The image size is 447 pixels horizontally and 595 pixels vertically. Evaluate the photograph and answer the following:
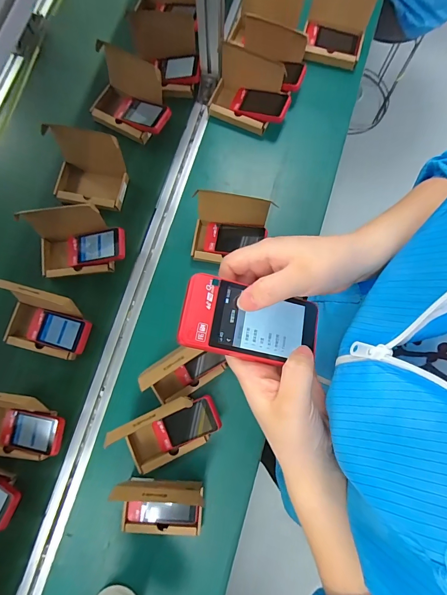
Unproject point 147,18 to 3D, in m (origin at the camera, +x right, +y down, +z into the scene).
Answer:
(-0.174, -0.638, 0.760)

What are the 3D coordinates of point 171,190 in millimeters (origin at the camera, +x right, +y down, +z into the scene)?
(-117, -244, 755)

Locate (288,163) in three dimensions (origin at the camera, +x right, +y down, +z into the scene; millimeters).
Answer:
(144, -296, 739)

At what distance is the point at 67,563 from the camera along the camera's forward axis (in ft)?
1.914

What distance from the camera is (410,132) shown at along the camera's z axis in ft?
6.933

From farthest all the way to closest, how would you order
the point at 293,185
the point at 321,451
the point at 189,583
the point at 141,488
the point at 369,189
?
1. the point at 369,189
2. the point at 293,185
3. the point at 189,583
4. the point at 141,488
5. the point at 321,451

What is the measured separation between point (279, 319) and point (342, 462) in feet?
0.394

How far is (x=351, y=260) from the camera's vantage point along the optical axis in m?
0.269

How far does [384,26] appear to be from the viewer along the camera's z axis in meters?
1.116

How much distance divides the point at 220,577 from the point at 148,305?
0.527m

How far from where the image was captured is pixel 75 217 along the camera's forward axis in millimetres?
653

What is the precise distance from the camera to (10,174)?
40.66 inches

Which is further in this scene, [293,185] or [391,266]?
[293,185]

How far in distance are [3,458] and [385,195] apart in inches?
102.31

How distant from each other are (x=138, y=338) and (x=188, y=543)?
39.5 centimetres

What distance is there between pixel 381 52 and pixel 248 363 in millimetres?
1874

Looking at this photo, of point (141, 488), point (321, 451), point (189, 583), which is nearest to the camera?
point (321, 451)

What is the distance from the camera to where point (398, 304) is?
0.251m

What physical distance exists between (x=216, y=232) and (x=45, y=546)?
0.668 meters

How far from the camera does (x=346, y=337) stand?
26.8 centimetres

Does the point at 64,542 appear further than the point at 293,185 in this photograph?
No

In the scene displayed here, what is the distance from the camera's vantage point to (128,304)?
27.59 inches

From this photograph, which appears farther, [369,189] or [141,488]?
[369,189]
